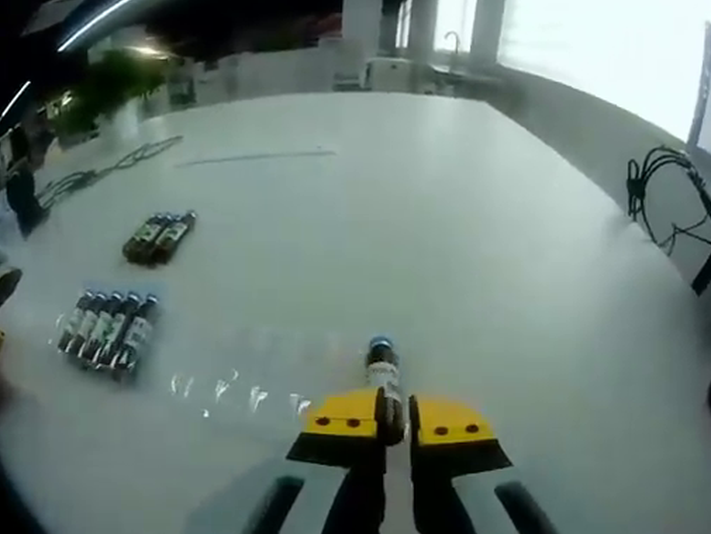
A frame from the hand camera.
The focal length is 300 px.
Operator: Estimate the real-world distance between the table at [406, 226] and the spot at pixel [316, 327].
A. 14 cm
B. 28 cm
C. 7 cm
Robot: A. 14 cm
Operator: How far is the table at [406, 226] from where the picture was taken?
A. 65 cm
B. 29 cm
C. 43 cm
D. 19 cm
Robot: B. 29 cm
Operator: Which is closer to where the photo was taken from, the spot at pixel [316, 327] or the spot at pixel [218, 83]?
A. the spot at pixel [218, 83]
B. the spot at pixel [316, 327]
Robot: B. the spot at pixel [316, 327]
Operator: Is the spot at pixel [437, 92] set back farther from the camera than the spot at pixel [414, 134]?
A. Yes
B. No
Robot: A. Yes
